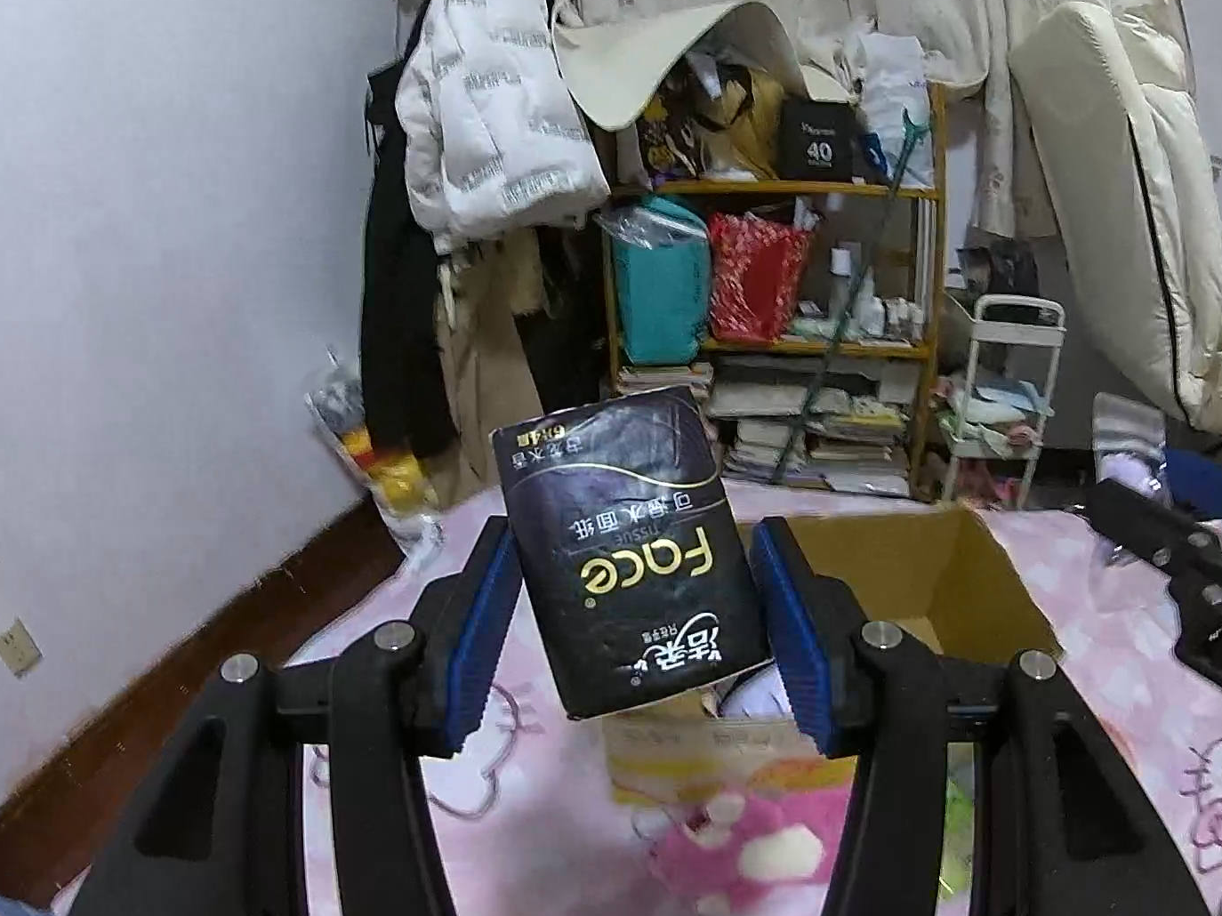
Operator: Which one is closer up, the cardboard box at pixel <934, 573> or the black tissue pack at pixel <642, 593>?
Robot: The black tissue pack
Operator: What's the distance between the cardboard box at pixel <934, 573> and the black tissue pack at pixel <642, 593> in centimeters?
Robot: 33.7 cm
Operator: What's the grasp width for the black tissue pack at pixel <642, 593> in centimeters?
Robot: 4.4 cm
